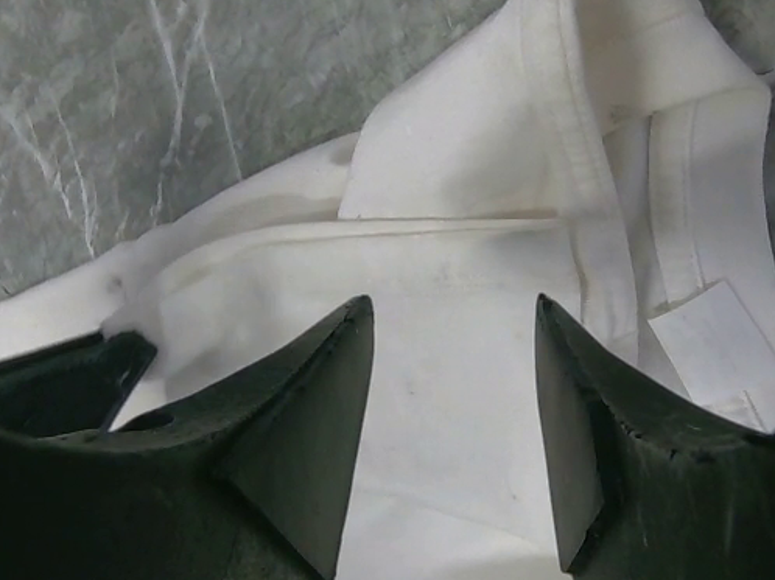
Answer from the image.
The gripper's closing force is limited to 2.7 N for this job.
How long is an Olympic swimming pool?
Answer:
50 metres
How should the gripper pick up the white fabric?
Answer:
Pinch a raised fold or edge of the cloth gently and lift it slowly so it doesn't slip.
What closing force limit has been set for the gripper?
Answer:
The closing force limit is 2.7 N.
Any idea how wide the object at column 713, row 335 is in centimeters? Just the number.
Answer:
2.6
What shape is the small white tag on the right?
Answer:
It looks roughly rectangular and sits at a tilt.
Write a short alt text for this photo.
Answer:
Dark gripper fingers reach over crumpled white fabric lying on a grey, marbled surface.
